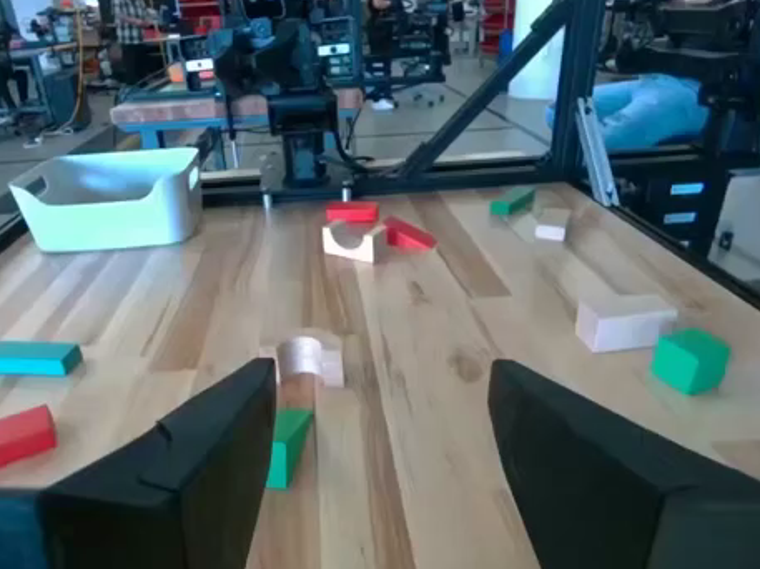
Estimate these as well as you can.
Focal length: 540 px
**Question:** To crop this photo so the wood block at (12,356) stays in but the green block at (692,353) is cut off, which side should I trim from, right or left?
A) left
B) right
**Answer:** B) right

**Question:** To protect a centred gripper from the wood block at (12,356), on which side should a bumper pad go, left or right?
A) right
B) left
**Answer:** B) left

